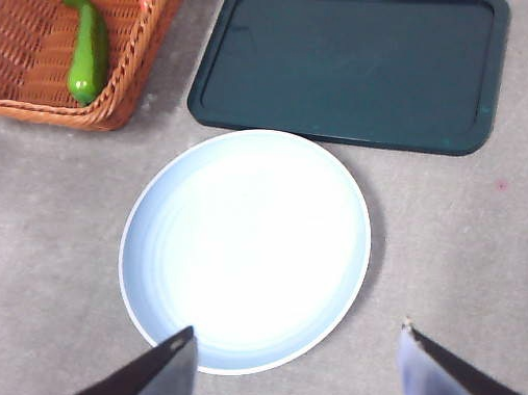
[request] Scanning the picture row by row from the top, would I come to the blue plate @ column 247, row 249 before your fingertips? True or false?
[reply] True.
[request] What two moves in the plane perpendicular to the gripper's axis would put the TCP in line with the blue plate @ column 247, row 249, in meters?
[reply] Left by 0.041 meters, then down by 0.067 meters.
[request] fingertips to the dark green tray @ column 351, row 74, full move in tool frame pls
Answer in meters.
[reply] Right by 0.047 meters, then up by 0.065 meters, then forward by 0.328 meters.
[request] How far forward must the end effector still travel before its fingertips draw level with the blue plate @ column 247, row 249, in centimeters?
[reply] 24.0 centimeters.
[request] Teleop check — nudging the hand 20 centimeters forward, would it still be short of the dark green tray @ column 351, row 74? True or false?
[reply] True.
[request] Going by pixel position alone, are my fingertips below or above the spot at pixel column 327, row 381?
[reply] Above.
